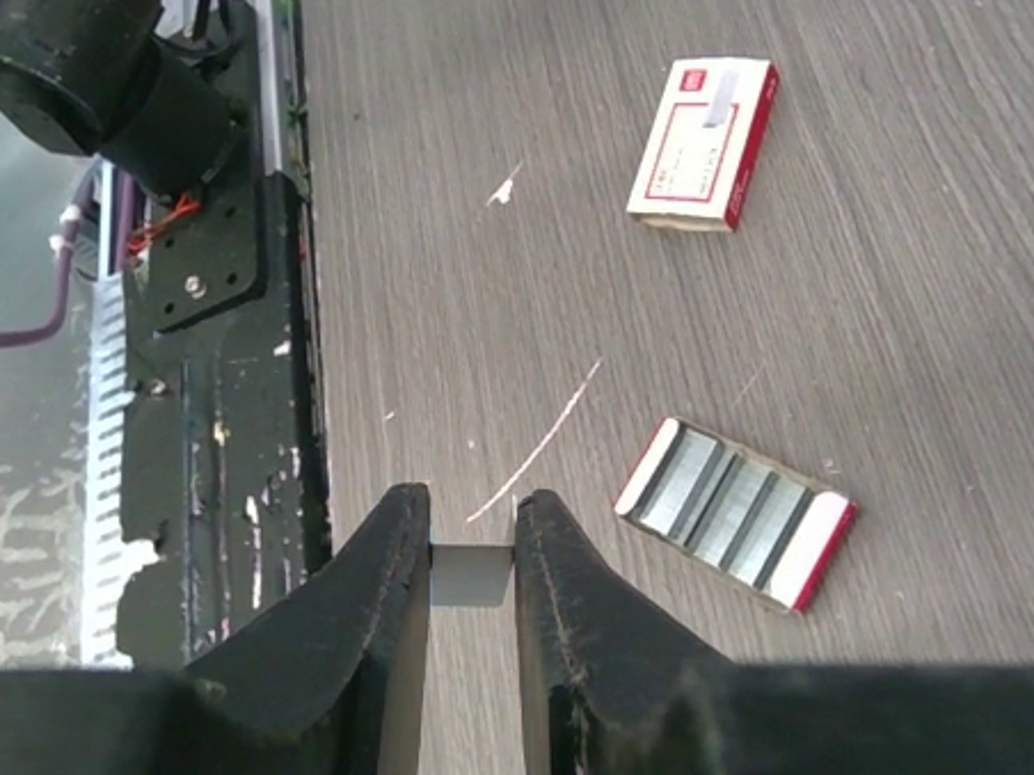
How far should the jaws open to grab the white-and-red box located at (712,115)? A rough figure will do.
4 centimetres.
